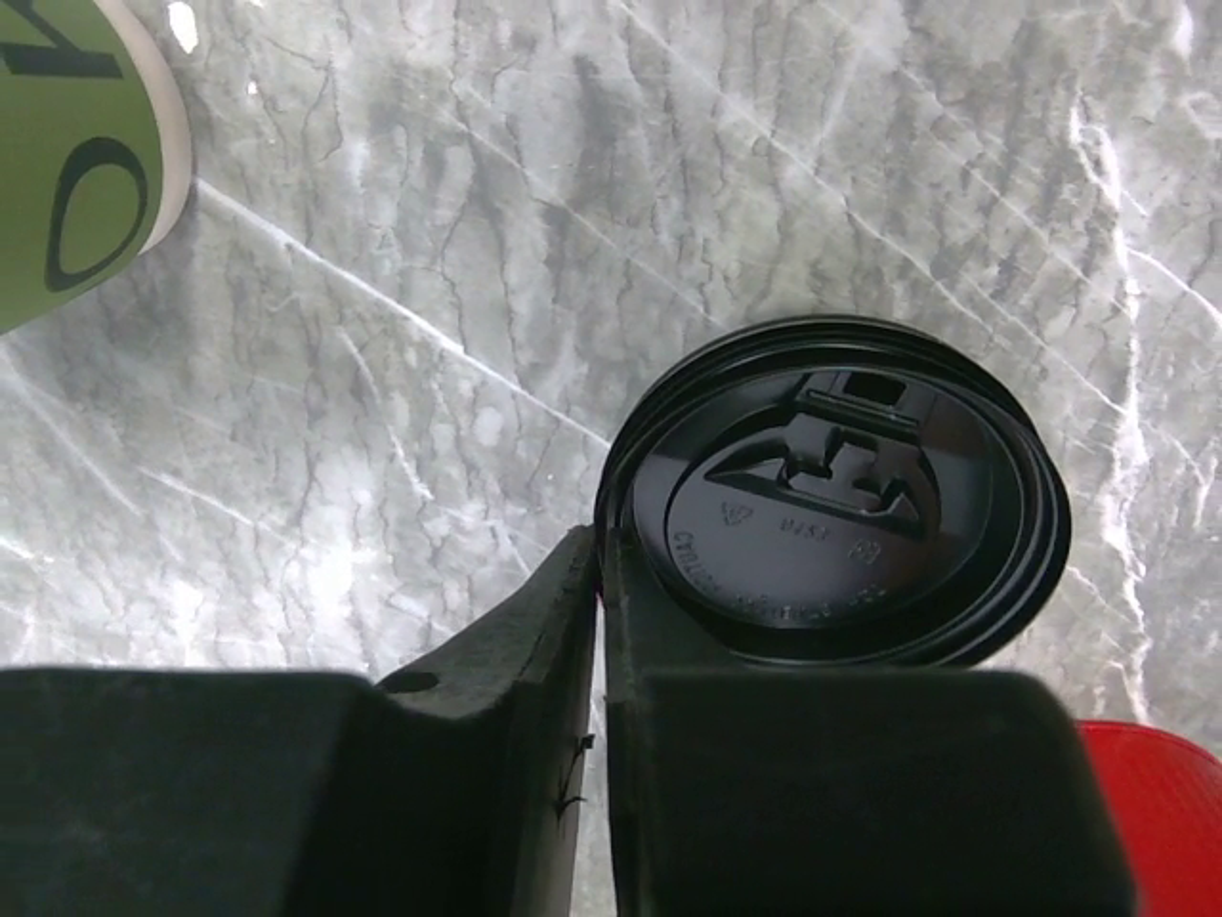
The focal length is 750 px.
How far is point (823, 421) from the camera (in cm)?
14.8
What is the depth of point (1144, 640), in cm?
19.3
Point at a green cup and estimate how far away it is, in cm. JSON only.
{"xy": [96, 138], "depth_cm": 12.0}
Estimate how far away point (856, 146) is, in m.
0.144
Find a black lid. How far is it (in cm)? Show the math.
Location: (833, 488)
Endpoints: (602, 487), (1064, 493)
Size in pixels = √((1064 - 602)² + (493 - 487)²) = 462 px
Real size ≈ 9.3 cm
Distance = focal length · real size / size in pixels = 750 · 9.3 / 462 = 15.1 cm
